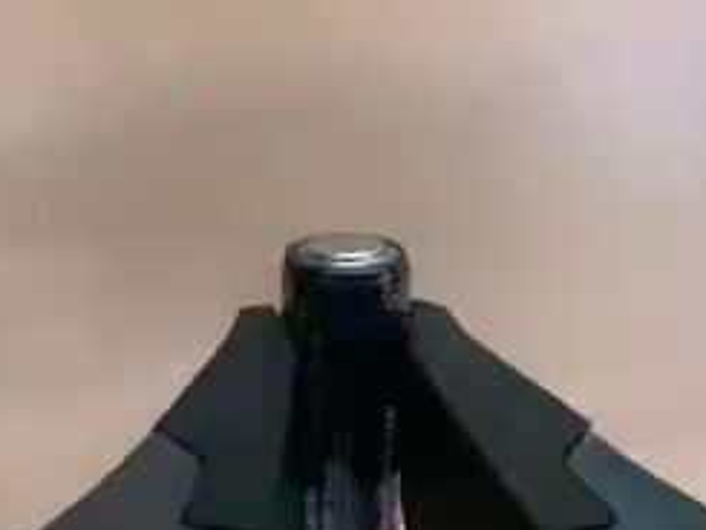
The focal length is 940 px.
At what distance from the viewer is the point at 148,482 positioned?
2.59 inches

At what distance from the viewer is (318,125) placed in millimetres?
121

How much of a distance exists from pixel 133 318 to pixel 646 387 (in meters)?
0.075

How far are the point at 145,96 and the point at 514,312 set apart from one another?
59 millimetres

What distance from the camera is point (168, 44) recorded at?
0.115 metres

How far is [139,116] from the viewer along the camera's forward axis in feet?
0.384

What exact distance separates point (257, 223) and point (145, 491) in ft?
0.208

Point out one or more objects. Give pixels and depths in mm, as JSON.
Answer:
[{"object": "single battery", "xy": [347, 396], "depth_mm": 96}]

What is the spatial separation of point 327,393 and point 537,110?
0.172 ft

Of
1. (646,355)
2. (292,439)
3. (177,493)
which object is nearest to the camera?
(177,493)

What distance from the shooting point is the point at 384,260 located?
95 mm

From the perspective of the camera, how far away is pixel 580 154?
12.9cm

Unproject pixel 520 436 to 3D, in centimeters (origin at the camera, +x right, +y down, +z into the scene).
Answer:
(1.3, 1.3, 7.6)

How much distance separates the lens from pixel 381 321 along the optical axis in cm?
9.6

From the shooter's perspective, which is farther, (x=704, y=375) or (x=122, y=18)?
(x=704, y=375)

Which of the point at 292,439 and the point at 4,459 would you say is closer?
the point at 292,439

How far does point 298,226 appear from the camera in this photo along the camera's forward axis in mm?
125

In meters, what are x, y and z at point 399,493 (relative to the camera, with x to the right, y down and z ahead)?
(0.004, 0.024, 0.100)
